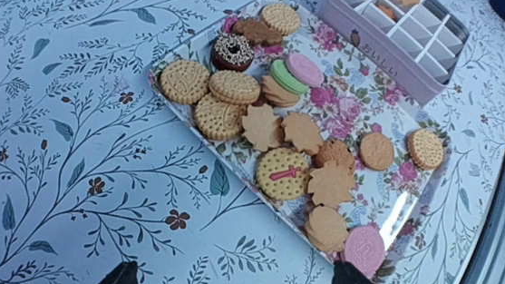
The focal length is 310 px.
### To move the flowered tray near column 359, row 100 away from the middle of the image, do I slide it left or right?
right

### With the gripper at the image centre, which of its sides is less likely to bump the flowered tray near column 359, row 100, right or left?
left

